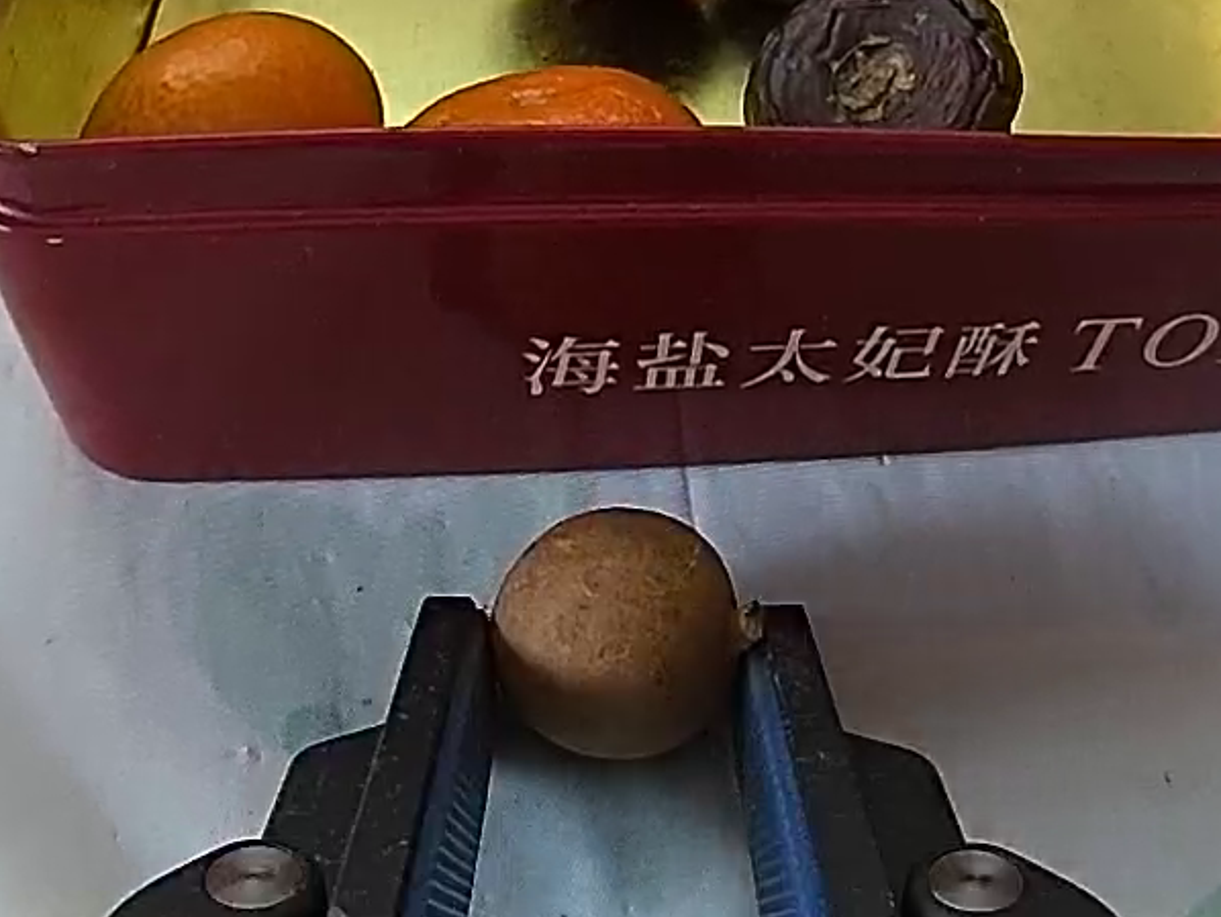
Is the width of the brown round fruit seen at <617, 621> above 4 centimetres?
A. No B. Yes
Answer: A.
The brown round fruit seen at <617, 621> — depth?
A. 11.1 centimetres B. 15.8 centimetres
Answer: A.
